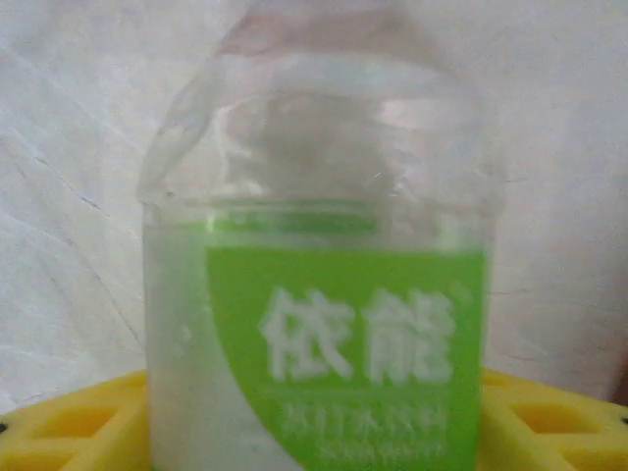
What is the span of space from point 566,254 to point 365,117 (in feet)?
0.247

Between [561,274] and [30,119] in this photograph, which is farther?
[561,274]

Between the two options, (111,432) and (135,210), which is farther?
(135,210)

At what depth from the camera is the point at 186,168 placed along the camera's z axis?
10.2 centimetres

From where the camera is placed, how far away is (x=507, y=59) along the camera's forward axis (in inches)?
4.18

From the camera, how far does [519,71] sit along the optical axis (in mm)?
107

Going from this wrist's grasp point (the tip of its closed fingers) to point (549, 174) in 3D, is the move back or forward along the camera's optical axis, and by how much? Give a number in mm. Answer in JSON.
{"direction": "forward", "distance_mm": 20}

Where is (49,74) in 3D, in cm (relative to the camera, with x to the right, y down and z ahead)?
(-6.6, -4.1, 9.7)

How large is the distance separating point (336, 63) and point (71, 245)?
0.286ft

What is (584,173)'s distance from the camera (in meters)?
0.114

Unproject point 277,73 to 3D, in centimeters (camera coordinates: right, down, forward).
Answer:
(-0.8, -4.4, 10.2)

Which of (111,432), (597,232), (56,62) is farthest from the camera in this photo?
(597,232)

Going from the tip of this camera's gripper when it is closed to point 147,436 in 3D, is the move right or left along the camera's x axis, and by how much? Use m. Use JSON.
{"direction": "left", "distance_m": 0.029}

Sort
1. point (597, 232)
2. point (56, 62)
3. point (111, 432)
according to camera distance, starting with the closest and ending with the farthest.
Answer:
1. point (111, 432)
2. point (56, 62)
3. point (597, 232)

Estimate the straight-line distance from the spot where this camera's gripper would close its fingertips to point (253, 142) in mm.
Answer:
62

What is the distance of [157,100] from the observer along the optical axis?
100 mm

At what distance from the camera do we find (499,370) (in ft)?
0.401

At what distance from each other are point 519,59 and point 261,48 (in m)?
0.071

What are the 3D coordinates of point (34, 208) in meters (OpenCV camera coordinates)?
(-0.073, -0.008, 0.102)

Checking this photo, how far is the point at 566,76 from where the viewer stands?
10.8 cm

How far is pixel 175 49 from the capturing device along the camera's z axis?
0.323 ft

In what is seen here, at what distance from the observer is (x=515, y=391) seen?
0.073 metres

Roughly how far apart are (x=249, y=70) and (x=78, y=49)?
0.043 m

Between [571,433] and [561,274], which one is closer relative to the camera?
[571,433]

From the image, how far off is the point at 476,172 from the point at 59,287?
122 mm

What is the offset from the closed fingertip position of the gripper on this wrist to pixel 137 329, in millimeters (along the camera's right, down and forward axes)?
(-50, -9, 17)

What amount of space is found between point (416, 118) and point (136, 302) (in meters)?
0.094
